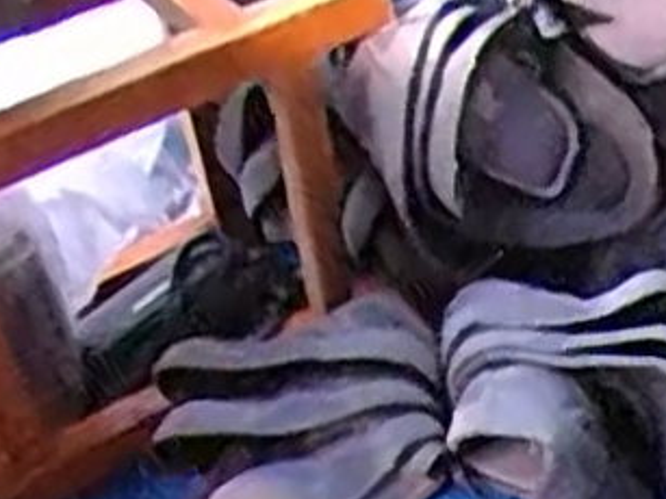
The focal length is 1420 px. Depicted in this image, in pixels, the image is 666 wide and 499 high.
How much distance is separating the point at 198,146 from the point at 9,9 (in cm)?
27.0

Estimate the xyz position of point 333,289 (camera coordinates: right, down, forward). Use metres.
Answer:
(0.001, 0.032, 1.122)

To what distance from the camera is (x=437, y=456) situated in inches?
37.52

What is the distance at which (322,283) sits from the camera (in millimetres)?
1120

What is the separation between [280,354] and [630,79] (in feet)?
1.18

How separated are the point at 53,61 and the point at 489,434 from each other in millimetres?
405

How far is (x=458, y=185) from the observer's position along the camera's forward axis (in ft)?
3.46

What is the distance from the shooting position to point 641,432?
918 millimetres

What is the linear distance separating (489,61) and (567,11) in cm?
7.7

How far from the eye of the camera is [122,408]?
105.6cm

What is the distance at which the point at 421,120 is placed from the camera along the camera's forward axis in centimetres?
104.0

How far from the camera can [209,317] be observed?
3.814ft

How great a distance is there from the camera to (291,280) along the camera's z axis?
116.9 centimetres

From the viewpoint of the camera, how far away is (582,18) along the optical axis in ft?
3.61

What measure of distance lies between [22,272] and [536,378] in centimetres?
38.8

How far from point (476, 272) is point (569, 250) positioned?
9.2 cm

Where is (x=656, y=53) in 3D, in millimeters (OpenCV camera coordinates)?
(257, -157, 1116)

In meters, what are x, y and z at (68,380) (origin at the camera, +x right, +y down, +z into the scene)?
(-0.216, 0.109, 1.203)
